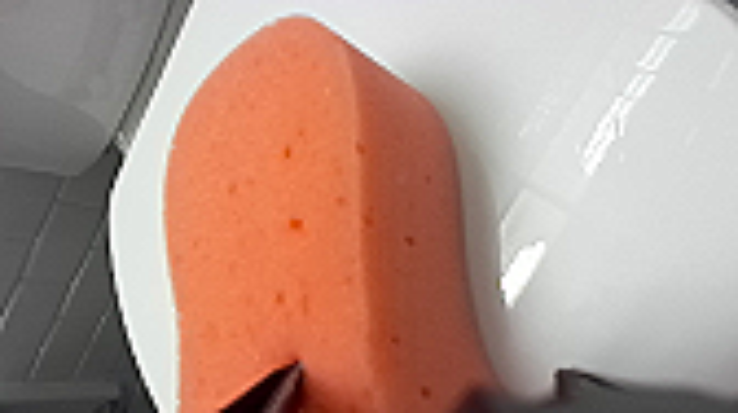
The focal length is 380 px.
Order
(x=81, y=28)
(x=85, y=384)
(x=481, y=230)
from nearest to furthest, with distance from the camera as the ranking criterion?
1. (x=481, y=230)
2. (x=81, y=28)
3. (x=85, y=384)

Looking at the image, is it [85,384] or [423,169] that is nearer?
[423,169]

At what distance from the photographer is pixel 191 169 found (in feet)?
0.528

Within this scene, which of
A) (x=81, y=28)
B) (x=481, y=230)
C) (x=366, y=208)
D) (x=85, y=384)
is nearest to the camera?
(x=366, y=208)

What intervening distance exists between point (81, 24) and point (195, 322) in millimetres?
406

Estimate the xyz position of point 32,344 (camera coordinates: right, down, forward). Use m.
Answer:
(-0.610, 0.253, 0.712)

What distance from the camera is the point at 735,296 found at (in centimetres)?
10.3

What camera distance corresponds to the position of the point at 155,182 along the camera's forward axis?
0.323 meters

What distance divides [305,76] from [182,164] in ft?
0.242

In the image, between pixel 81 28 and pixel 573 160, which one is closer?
pixel 573 160

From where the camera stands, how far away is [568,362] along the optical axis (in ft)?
0.404

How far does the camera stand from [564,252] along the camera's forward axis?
0.426 feet

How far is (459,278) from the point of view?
13.7cm

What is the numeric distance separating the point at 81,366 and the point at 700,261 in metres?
1.021

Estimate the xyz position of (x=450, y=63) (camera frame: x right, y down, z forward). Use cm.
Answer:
(4.1, -6.5, 17.0)

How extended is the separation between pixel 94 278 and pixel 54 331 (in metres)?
0.127

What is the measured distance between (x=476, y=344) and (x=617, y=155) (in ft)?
0.258

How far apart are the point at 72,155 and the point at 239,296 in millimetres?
467

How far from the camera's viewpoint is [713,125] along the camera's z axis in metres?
0.112

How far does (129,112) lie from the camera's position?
464 mm

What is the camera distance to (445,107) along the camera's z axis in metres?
0.167

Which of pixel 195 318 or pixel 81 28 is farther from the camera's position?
pixel 81 28

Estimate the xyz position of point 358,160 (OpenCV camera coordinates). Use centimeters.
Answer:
(0.0, -1.4, 11.0)
